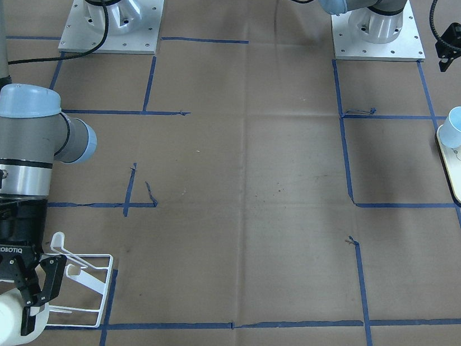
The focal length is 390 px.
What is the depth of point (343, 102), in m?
1.001
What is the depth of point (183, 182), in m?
0.872
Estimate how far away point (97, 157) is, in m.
0.895
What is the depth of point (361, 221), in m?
0.849
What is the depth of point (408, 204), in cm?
87.3
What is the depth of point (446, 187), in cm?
90.0
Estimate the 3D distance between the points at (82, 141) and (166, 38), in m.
0.533
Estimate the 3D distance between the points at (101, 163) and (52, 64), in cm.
35.3
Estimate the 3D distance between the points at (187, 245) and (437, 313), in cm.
51.3
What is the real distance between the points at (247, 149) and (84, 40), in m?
0.549
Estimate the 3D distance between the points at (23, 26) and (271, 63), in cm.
69.9
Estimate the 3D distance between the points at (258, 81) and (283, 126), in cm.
15.7
